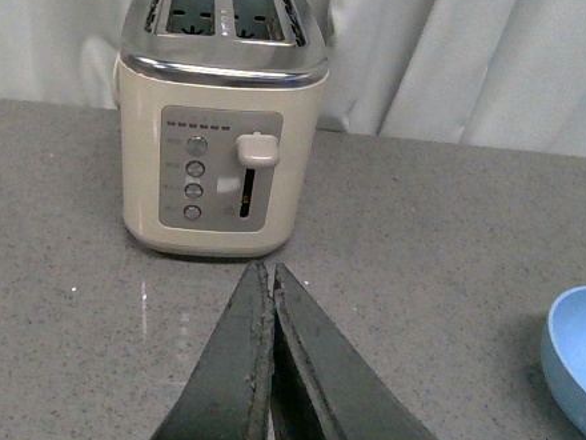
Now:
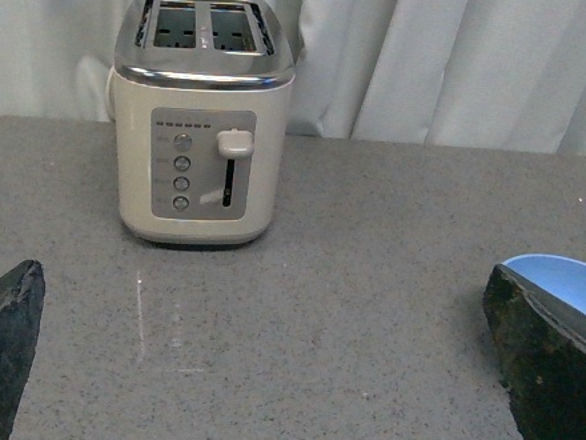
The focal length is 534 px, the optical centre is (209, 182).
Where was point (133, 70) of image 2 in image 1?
[142, 60]
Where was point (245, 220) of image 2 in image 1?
[264, 233]
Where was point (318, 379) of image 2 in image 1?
hidden
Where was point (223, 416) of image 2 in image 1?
out of view
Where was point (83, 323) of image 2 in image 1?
[78, 347]
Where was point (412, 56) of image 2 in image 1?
[453, 48]
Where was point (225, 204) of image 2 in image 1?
[242, 215]
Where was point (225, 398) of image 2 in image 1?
out of view
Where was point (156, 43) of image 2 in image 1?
[169, 27]
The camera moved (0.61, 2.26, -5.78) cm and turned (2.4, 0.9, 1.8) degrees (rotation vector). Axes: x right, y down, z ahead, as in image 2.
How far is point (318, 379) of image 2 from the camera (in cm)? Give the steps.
In image 1: hidden, so can't triangulate
Depth ≈ 40.2 cm
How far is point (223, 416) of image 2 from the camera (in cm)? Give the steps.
In image 1: out of view, so can't triangulate
Depth ≈ 37.2 cm
